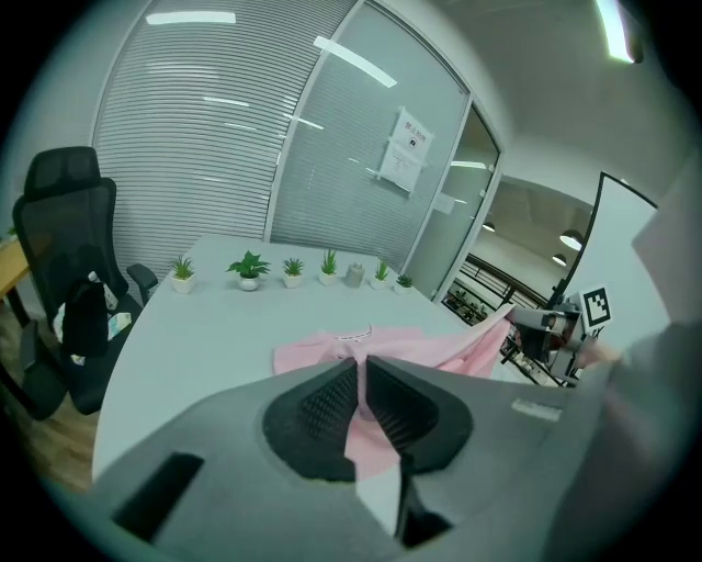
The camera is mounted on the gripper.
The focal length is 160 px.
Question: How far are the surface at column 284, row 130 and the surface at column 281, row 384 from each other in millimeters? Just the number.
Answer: 947

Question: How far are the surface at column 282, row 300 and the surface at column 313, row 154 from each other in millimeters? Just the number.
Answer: 735

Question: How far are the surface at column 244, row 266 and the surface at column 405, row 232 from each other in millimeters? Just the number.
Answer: 1157

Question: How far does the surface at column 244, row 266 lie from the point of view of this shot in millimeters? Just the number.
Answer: 383

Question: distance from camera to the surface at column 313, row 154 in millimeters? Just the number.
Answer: 704

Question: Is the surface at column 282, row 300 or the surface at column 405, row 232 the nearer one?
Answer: surface at column 282, row 300

